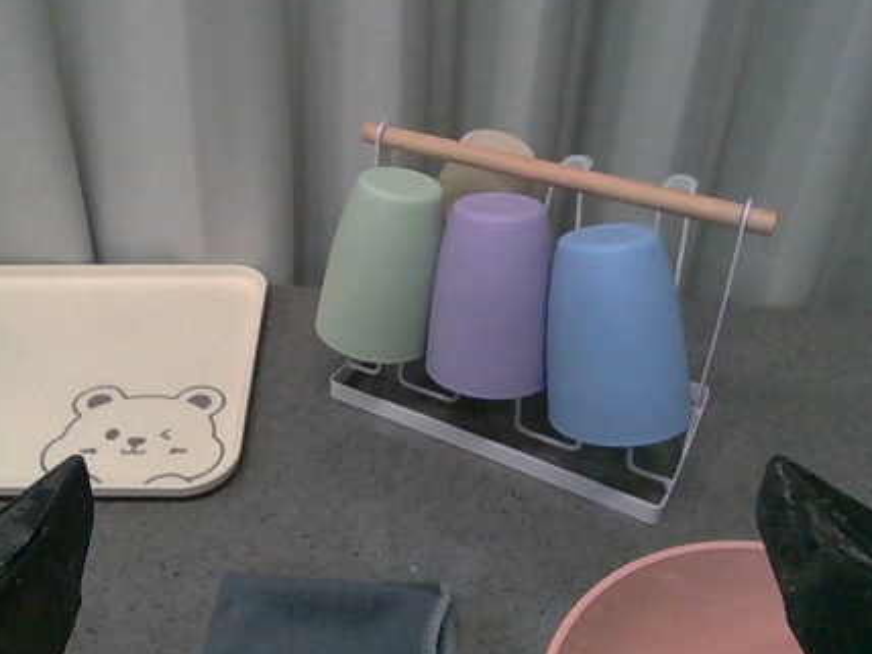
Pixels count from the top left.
Q1. Trimming one side off the image so that the part of the pink bowl at (697, 610) is cut out, which side goes, the left or right?
A1. Right.

Q2. Laying a cloth over one half of the frame, right or left, which half leaves the part of the pink bowl at (697, 610) covered?
A2. Right.

